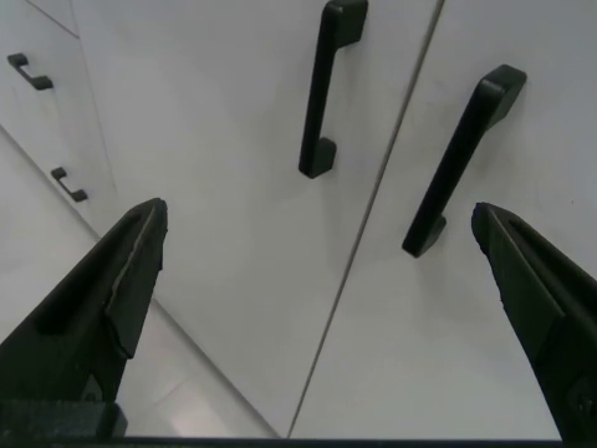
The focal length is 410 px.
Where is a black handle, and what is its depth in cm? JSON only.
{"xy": [498, 88], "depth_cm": 15.8}
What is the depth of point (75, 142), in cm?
65.2
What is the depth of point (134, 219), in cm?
10.9
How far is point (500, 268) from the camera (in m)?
0.11
